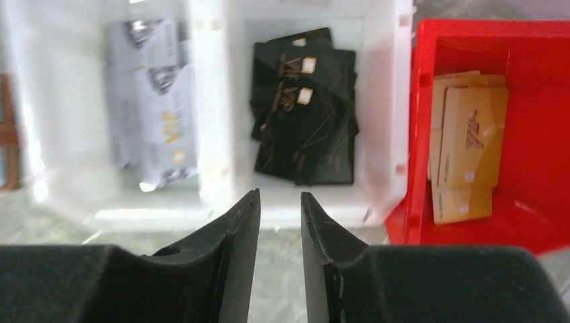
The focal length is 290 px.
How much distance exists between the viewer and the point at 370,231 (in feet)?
0.898

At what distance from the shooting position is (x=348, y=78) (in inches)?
9.59

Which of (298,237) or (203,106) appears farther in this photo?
(298,237)

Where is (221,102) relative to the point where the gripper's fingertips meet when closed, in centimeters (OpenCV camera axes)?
(-3.6, -5.3, 2.6)

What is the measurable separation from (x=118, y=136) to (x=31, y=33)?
0.304ft

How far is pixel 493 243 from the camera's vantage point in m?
0.242

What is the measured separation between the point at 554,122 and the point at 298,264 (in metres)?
0.234

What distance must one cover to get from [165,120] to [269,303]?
0.654ft

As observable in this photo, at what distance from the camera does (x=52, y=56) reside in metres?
0.193

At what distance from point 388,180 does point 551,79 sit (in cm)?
14.4

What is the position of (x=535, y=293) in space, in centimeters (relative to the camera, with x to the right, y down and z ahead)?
(2.5, 1.4, 3.0)

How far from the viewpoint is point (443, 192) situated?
10.13 inches

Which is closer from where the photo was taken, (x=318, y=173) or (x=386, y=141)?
(x=386, y=141)

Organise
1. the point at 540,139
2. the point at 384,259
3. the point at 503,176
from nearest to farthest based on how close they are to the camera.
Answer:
the point at 384,259 < the point at 540,139 < the point at 503,176

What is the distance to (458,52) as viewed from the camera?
8.75 inches

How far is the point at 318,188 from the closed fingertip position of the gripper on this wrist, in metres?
0.113

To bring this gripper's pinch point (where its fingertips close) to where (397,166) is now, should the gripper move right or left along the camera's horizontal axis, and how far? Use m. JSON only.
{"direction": "right", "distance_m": 0.074}

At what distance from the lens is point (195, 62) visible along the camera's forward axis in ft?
0.565

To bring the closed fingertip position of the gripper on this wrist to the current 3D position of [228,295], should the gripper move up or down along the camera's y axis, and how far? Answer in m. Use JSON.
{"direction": "down", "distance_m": 0.017}

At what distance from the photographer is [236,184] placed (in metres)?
0.197

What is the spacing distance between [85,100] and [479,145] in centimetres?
32.4

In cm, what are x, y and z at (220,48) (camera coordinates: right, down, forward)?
(-4.1, -6.6, 17.1)

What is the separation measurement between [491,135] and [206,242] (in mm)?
263

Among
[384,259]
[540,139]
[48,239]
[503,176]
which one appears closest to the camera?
[384,259]

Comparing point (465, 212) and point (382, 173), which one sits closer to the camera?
point (382, 173)

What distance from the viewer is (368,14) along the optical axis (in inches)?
8.85

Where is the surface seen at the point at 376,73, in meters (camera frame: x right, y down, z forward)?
(0.062, -0.062, 0.210)
